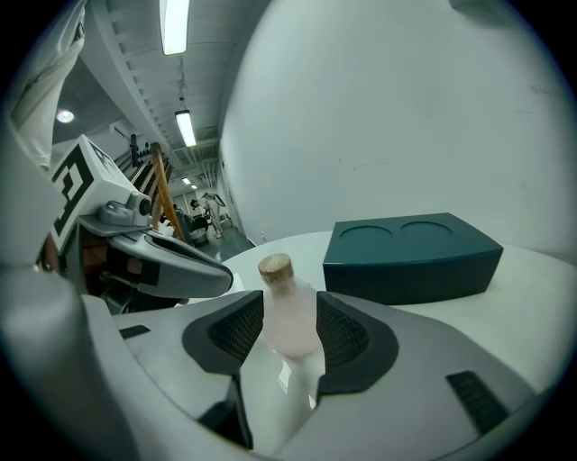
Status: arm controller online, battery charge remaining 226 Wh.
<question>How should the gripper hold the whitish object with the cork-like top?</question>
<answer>Gently and upright, around its body.</answer>
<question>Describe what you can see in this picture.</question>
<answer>A gripper with black ridged fingers is around a small whitish bottle with a cork-like top, with a dark green box on a white table behind it and a room with ceiling lights on the left.</answer>
<question>Pixel (241, 151) to the dark green box @ (410, 254), how far? Tell me briefly.</question>
<answer>Approximately 1758 mm.</answer>
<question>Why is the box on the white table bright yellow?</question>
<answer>The box on the table is actually dark green, not yellow.</answer>
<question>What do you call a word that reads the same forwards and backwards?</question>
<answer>A word that reads the same both ways is called a palindrome.</answer>
<question>What's the depth of the dark green box @ (410, 254) in this frame? Tell me briefly.</question>
<answer>Approximately 136 mm.</answer>
<question>Using depth, how far is pixel (246, 176) from pixel (314, 284)? Tell me briefly.</question>
<answer>The distance is about 1603 mm.</answer>
<question>Camera distance of pixel (246, 176)? Tell me briefly.</question>
<answer>Roughly 1556 mm from the viewpoint.</answer>
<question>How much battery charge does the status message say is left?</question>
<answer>The status message says 226 Wh of charge is left.</answer>
